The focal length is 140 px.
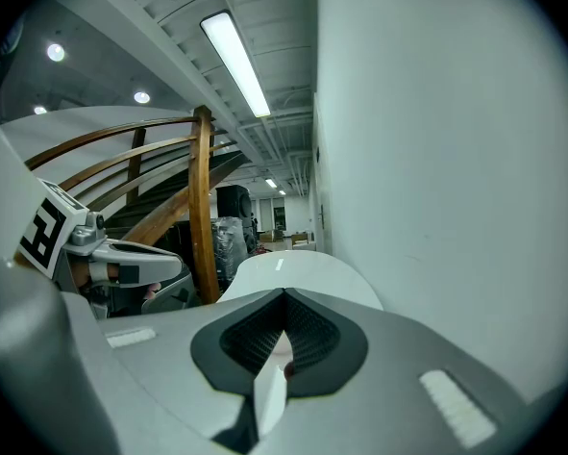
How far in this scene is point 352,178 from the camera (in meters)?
0.561

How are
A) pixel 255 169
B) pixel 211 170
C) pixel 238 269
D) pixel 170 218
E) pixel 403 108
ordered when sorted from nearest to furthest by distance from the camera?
pixel 403 108 < pixel 238 269 < pixel 170 218 < pixel 211 170 < pixel 255 169

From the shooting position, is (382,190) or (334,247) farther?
(334,247)

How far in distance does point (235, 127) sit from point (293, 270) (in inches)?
78.15

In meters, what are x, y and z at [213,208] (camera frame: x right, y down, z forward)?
(-2.137, -0.572, 4.223)

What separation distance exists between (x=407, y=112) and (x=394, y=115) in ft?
0.146

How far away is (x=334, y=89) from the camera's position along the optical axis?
1.755 feet

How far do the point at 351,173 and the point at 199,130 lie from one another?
145.3cm

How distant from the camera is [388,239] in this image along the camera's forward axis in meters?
0.321

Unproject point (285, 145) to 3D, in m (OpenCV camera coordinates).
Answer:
(0.030, -1.437, 2.376)

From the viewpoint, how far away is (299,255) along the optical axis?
90.6 centimetres

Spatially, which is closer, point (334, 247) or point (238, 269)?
point (238, 269)

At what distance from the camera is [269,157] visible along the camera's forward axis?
9.390ft

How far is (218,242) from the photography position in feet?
5.402

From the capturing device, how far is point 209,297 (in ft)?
4.183

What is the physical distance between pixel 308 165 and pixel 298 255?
2619 mm

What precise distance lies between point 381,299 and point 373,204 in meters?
0.280

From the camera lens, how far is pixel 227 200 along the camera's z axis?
8.124 ft

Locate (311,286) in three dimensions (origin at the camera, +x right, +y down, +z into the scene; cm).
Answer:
(10.1, 21.5, 51.4)

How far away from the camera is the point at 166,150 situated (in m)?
2.017

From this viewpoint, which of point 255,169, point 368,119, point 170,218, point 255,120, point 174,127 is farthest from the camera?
point 255,169

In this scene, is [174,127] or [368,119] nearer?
[368,119]

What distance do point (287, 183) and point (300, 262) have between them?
310.3cm
